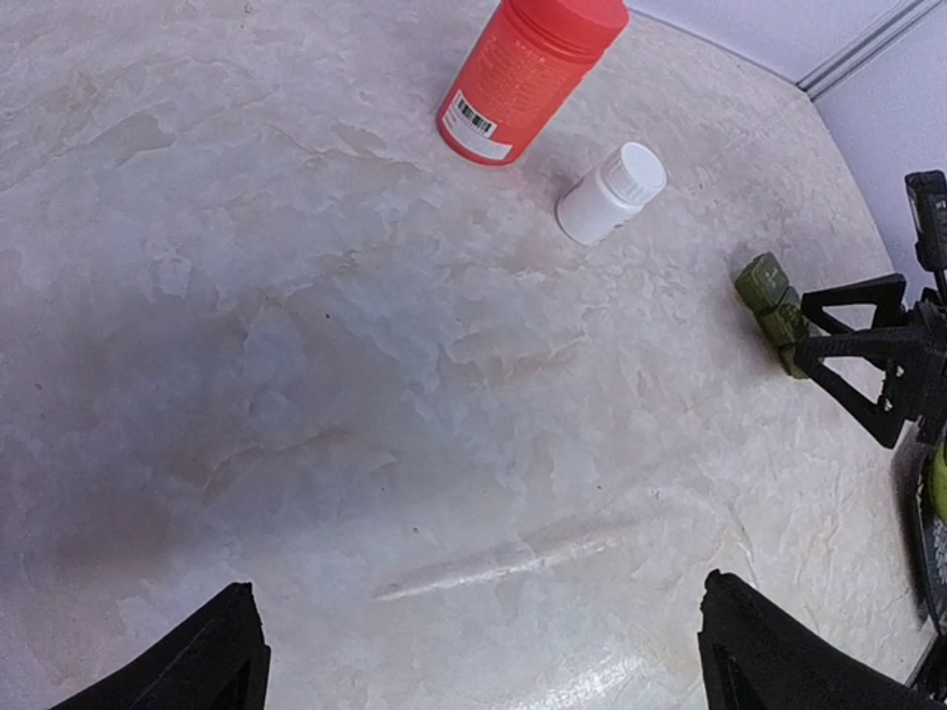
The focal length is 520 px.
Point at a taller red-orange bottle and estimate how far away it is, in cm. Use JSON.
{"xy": [537, 48], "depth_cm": 19.2}
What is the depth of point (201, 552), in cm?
16.0
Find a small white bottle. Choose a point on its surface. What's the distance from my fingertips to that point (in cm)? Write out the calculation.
Where the fingertips would meet: at (481, 614), depth ≈ 9.4 cm
Small white bottle: at (616, 191), depth ≈ 23.7 cm
Ahead = object depth − fingertip depth = 23.7 − 9.4 = 14.3 cm
Right of the fingertips ≈ 6.7 cm
Down from the fingertips ≈ -13.0 cm
Total distance = √(ahead² + right² + down²) = √(14.3² + 6.7² + (-13.0)²) = 20.5 cm
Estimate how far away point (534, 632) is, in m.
0.200
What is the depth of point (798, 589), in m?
0.273
